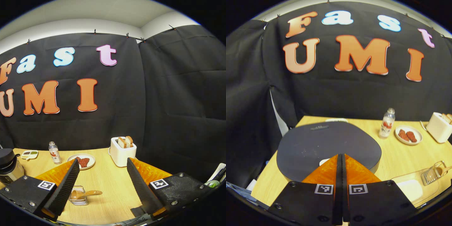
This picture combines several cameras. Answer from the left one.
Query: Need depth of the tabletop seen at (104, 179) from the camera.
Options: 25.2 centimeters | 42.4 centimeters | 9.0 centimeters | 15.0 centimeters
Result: 42.4 centimeters
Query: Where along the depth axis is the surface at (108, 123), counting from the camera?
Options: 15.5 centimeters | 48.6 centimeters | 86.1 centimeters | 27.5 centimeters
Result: 86.1 centimeters
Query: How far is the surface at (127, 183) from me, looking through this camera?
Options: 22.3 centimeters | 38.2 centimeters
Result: 38.2 centimeters
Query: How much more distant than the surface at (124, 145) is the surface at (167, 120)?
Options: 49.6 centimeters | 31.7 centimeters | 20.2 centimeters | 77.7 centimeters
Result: 20.2 centimeters
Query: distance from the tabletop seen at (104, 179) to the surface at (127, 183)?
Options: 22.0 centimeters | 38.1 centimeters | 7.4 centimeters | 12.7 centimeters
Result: 12.7 centimeters
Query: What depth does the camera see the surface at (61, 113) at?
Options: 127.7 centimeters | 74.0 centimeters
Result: 74.0 centimeters
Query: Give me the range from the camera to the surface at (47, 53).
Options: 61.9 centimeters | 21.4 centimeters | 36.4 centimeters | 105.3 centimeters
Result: 61.9 centimeters
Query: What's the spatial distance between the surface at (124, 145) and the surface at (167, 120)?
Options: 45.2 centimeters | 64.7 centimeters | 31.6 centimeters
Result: 45.2 centimeters
